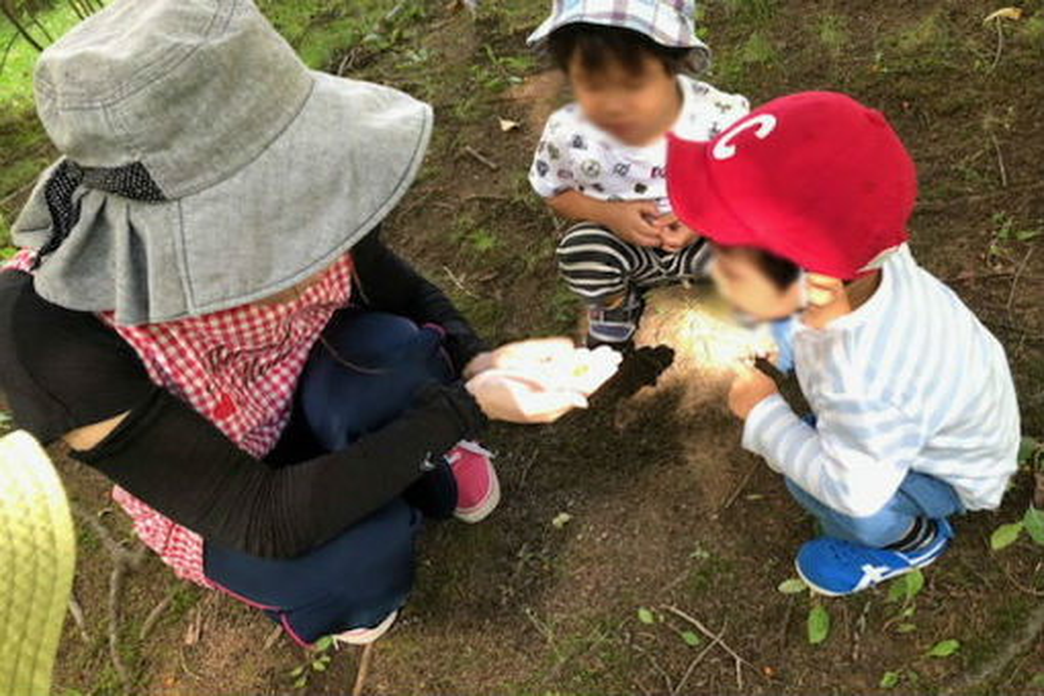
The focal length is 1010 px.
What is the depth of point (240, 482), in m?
1.07
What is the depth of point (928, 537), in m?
1.17
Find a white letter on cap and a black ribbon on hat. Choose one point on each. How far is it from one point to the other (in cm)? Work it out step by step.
White letter on cap: pixel (727, 138), depth: about 81.3 cm
Black ribbon on hat: pixel (91, 179), depth: about 87.6 cm
Gap in the image plane: about 53.9 cm
Depth gap = 87.6 - 81.3 = 6.3 cm
Distance = sqrt(gap in the image plane^2 + depth gap^2) = sqrt(53.9^2 + 6.3^2) = 54.3 cm
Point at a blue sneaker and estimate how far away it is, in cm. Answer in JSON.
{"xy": [862, 561], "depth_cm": 118.0}
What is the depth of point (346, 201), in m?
0.92
